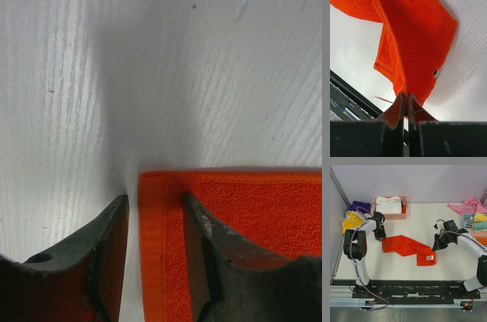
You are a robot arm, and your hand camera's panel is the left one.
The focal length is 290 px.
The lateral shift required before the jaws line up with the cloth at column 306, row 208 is 7.8cm to the right.
